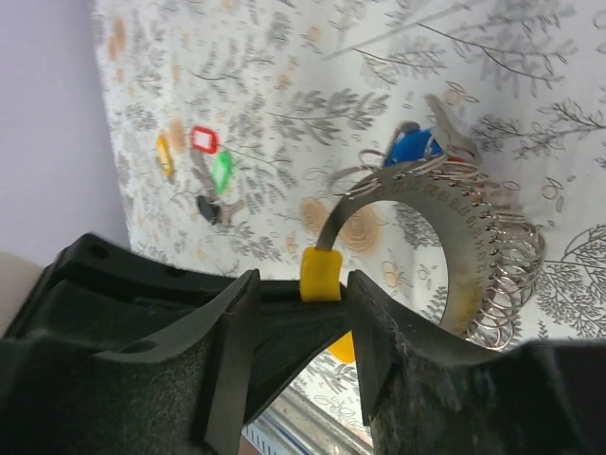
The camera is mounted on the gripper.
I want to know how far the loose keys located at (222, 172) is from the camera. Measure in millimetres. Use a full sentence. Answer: Looking through the camera, the loose keys located at (222, 172) is about 359 mm away.
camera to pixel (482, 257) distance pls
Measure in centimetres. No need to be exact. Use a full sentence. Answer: Pixel (482, 257) sits 17 cm from the camera.
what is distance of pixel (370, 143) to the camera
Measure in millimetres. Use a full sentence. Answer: Pixel (370, 143) sits 227 mm from the camera.
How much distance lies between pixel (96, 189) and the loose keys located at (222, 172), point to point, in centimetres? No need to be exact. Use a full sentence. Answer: The actual distance between pixel (96, 189) and the loose keys located at (222, 172) is close to 42 cm.
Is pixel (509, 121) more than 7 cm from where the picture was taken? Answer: Yep
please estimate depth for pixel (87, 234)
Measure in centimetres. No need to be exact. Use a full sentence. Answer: The distance from the camera to pixel (87, 234) is 16 cm.
